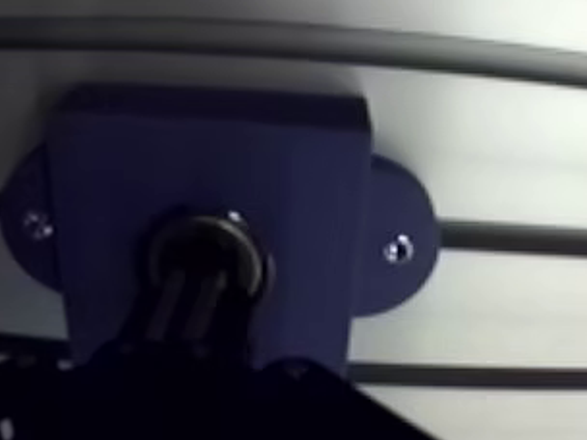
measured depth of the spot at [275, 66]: 18.1 cm
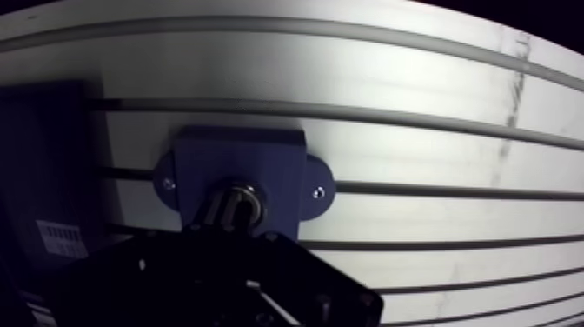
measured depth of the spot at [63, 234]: 23.2 cm
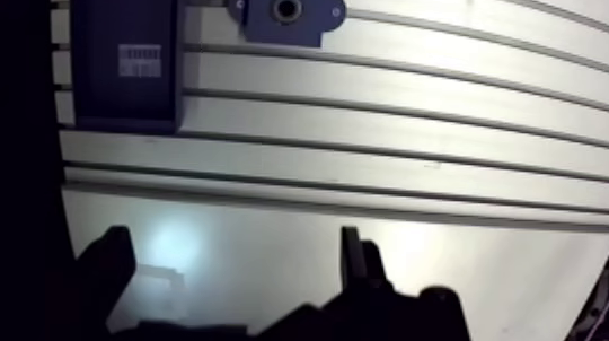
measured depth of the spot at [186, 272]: 55.0 cm
